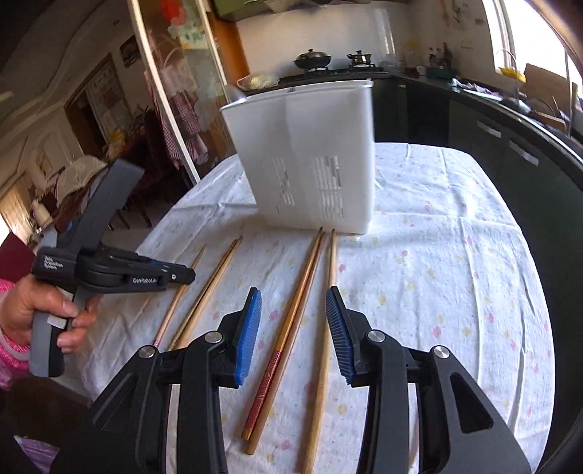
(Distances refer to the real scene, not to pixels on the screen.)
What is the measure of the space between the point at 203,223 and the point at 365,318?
11.90 inches

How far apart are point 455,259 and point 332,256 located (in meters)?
0.13

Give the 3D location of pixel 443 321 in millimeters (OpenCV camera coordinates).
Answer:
(130, 68, 149)

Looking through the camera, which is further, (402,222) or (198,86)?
(198,86)

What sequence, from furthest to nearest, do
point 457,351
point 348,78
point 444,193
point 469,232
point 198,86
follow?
point 348,78 → point 198,86 → point 444,193 → point 469,232 → point 457,351

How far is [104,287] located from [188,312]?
10.7 cm

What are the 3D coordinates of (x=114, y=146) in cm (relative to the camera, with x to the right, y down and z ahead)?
(-170.2, -92.0, 154.0)

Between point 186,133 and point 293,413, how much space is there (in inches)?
52.68

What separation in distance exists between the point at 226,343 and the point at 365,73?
6.185ft

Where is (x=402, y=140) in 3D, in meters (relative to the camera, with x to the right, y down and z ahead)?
(0.903, -0.805, 1.508)

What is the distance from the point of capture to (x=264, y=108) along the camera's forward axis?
17.1cm

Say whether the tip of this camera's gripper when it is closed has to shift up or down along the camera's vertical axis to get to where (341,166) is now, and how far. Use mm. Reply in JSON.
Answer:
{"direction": "up", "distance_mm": 103}

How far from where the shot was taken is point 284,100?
16.0cm

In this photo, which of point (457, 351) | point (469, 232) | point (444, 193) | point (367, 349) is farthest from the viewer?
point (444, 193)

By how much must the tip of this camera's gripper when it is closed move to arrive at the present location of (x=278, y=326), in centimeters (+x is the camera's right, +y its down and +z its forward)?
(-1.0, 3.8, 5.7)

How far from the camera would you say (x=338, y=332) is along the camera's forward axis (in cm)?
8.9

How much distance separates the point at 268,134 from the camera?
19.1cm

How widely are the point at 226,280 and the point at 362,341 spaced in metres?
0.19

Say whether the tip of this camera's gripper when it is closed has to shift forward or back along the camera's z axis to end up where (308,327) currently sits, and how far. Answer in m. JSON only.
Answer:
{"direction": "forward", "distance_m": 0.051}

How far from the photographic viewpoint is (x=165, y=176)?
1.61m

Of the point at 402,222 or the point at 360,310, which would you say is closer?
the point at 360,310

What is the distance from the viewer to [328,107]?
0.503ft

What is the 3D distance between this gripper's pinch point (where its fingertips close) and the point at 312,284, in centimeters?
8.5

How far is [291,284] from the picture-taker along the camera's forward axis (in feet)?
0.71

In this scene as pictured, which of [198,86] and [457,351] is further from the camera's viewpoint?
[198,86]

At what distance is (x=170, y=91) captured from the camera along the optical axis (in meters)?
0.88

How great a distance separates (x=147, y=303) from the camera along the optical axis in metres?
0.24
